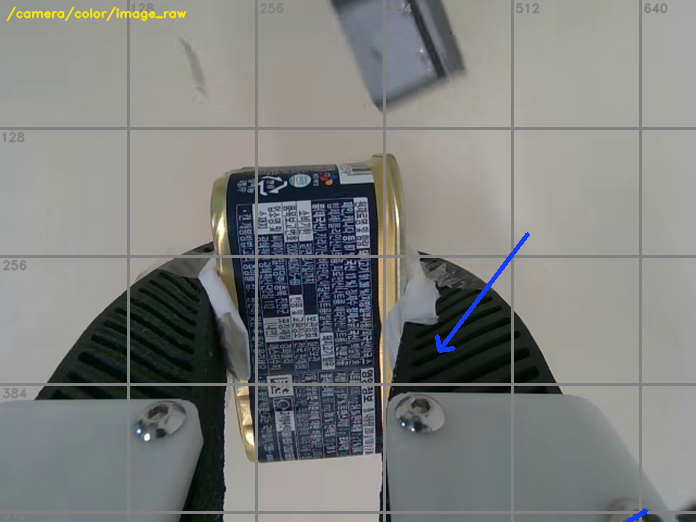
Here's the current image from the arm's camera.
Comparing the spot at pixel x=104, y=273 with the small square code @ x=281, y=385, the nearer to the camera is the small square code @ x=281, y=385.
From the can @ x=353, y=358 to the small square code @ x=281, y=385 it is 20 millimetres.
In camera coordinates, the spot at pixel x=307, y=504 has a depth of 244 millimetres.
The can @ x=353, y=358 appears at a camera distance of 109 millimetres.
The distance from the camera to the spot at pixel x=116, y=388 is 74 millimetres.
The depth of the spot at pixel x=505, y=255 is 238 millimetres.
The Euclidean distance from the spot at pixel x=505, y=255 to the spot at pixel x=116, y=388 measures 210 millimetres.
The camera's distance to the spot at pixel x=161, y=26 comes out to 182 millimetres.
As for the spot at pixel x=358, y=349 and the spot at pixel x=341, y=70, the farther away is the spot at pixel x=341, y=70.
